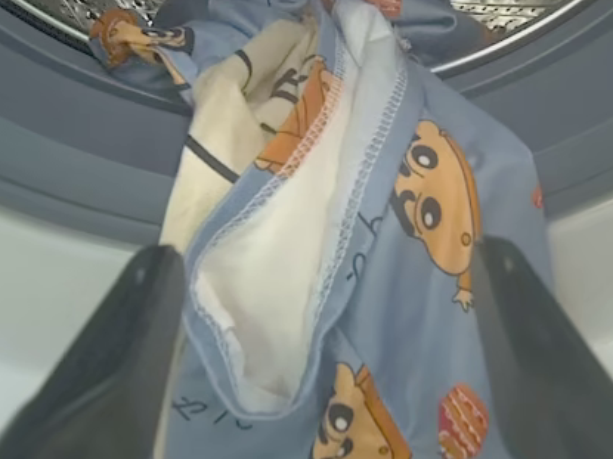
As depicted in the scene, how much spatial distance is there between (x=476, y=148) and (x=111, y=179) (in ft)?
0.342

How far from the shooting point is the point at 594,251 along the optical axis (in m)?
0.238

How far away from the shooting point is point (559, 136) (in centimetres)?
20.6

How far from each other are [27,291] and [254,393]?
0.271 ft

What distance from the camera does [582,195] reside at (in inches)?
8.59

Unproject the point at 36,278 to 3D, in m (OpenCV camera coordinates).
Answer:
(-0.077, 0.013, 0.217)

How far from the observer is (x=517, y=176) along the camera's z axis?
0.196 meters

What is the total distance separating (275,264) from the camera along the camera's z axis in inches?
7.05

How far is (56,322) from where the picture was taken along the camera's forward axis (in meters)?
0.232

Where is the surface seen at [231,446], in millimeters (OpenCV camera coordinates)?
(-19, 54, 196)

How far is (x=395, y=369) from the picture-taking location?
0.196 m

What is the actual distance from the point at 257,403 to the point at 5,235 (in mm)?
84

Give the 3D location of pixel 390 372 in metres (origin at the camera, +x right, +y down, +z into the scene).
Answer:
(0.022, 0.037, 0.196)

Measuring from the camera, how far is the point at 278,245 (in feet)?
0.588

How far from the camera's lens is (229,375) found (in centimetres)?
17.6
